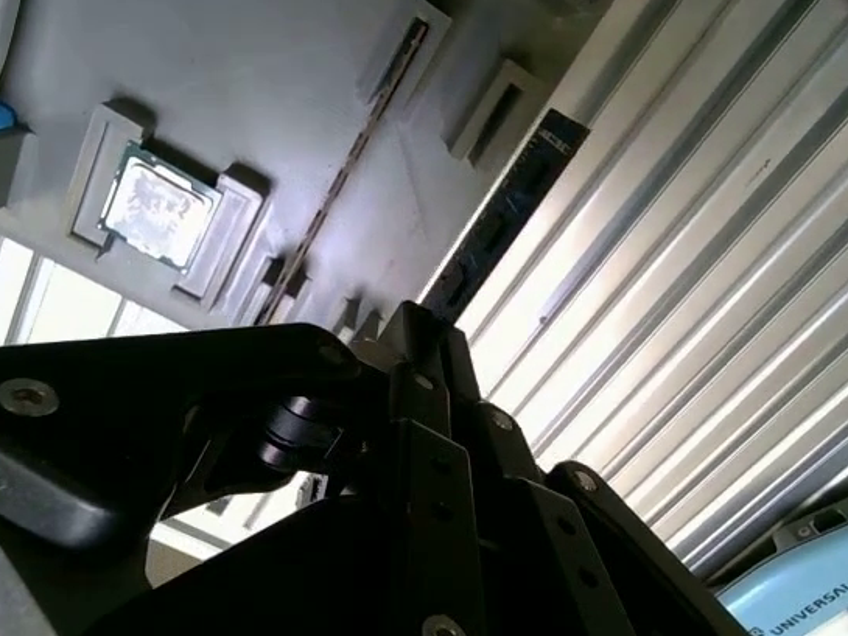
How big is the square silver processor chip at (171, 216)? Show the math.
Actual size ≈ 3.6 cm
Opposite edges: (114, 185), (203, 234)
Size in the image = √((203 − 114)² + (234 − 185)²) = 102 px
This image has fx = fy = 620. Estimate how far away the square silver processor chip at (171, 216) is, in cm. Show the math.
Depth = focal length × actual size ÷ size in the image = 620 × 3.6 ÷ 102 = 21.9 cm
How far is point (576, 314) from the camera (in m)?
0.27
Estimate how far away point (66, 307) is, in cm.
27.1
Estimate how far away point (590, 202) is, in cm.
24.4
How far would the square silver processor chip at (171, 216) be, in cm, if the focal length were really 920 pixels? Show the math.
Depth = focal length × actual size ÷ size in the image = 920 × 3.6 ÷ 102 = 32.5 cm
